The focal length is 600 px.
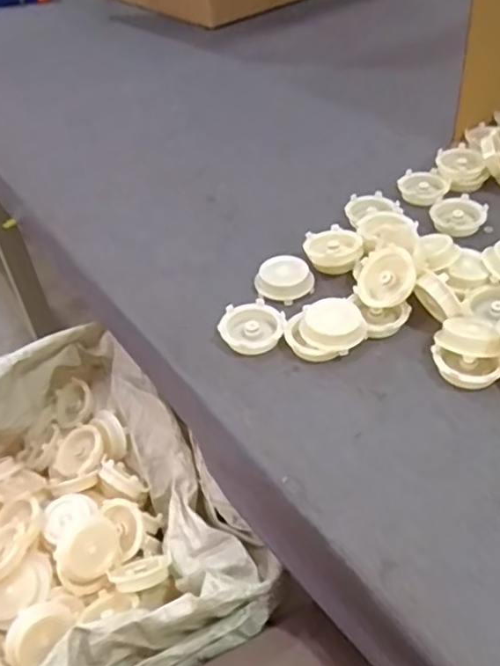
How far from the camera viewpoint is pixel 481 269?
560 millimetres

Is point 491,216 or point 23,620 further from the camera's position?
point 491,216

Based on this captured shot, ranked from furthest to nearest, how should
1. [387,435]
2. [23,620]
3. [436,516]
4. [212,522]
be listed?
[212,522] > [23,620] > [387,435] > [436,516]

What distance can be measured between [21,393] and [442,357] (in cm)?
46.4

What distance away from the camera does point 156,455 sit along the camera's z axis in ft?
2.153

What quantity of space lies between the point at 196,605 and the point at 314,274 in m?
0.327

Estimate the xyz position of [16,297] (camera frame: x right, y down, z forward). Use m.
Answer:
(-0.710, -0.107, 1.816)

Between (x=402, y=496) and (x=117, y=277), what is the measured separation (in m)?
0.382

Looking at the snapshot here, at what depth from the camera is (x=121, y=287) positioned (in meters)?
0.640

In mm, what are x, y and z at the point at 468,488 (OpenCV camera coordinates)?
(156, 111, 424)

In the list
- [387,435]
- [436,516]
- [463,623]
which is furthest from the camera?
[387,435]

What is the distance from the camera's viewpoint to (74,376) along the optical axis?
0.755 m

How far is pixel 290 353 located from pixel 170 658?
26.1cm

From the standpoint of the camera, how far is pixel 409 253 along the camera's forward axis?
1.782 feet

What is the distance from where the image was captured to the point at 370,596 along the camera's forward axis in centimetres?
38.0

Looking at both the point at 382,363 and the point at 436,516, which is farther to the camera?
the point at 382,363

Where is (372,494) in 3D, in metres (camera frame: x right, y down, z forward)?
(0.088, 0.116, 0.427)

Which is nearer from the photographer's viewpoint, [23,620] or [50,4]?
[23,620]

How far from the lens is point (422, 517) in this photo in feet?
1.347

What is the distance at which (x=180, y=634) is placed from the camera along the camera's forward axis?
479 mm

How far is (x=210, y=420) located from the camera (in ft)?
1.677

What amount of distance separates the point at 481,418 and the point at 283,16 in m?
1.102

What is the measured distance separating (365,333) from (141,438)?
28.8 centimetres
